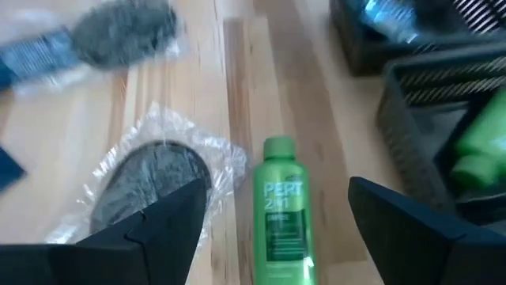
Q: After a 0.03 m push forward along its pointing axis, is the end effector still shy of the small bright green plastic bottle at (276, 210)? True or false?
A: True
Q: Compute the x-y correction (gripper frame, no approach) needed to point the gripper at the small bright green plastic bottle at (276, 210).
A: Right: 0.001 m; down: 0.041 m
